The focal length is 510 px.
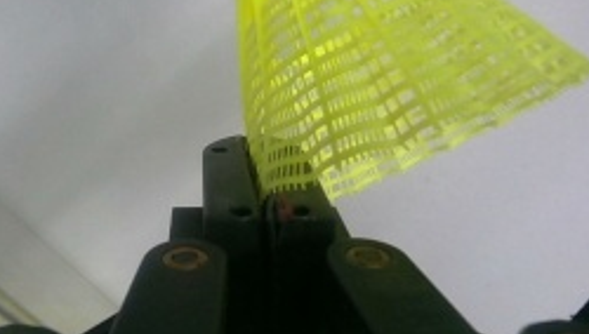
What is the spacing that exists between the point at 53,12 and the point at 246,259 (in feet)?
0.38

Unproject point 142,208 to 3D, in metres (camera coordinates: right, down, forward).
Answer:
(-0.052, 0.014, 0.169)

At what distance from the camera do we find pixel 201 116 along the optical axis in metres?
0.17

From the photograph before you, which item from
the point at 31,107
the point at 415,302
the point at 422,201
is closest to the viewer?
the point at 415,302

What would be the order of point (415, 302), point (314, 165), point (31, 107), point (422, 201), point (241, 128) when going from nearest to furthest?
point (415, 302) → point (314, 165) → point (31, 107) → point (241, 128) → point (422, 201)

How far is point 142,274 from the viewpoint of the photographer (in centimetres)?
7.3

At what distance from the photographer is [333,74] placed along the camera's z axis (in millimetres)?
96

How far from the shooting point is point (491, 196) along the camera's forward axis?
0.22 meters

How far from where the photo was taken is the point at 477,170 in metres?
0.22

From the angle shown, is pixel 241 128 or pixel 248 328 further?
pixel 241 128

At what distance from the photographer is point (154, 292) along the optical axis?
69 millimetres

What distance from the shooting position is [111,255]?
165 millimetres

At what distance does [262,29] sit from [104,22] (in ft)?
0.28

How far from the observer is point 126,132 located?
16.6cm

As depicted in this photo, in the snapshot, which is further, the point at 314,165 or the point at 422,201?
the point at 422,201

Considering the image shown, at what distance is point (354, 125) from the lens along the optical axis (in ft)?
0.31

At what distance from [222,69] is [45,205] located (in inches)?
2.95

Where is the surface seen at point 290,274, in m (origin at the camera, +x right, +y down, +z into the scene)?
(-0.001, 0.018, 0.087)

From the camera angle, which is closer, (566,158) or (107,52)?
(107,52)

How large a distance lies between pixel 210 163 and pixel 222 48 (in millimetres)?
78

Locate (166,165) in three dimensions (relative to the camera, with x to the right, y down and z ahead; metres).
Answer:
(-0.044, 0.000, 0.171)

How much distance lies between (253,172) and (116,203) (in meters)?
0.08
